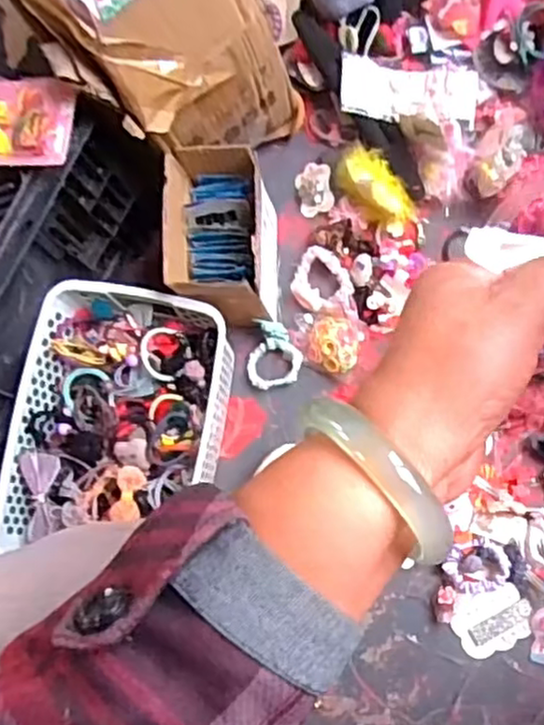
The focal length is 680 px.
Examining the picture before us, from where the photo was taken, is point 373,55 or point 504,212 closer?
point 504,212

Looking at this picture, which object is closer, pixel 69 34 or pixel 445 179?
pixel 69 34

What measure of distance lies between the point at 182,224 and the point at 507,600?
1.689 ft

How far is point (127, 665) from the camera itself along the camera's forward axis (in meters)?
0.212

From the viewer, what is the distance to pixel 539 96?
77.0 centimetres

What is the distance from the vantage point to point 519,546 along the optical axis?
0.673 meters

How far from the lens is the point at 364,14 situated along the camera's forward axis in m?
0.831

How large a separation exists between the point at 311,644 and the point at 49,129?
0.579 meters

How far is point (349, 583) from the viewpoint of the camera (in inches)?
8.74

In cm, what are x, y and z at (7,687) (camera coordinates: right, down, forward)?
(-8.5, 10.7, 22.1)

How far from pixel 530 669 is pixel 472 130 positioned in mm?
603

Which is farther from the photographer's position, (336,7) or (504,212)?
(336,7)

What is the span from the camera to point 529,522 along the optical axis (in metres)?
0.680

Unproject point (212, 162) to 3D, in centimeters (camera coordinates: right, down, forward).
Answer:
(-5.3, -19.3, 76.1)

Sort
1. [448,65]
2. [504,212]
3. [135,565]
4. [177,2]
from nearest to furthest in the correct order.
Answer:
[135,565], [177,2], [504,212], [448,65]

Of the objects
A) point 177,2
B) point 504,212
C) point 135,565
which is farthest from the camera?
point 504,212

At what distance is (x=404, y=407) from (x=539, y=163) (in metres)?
0.612

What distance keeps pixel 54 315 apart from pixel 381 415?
60.9 centimetres

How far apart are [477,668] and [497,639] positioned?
1.51 inches

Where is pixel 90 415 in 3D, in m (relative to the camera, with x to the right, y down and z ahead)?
(-0.190, 0.064, 0.774)

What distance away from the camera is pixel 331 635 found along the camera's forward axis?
218 millimetres

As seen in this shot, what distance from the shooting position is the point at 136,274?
866 millimetres

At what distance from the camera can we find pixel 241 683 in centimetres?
20.8
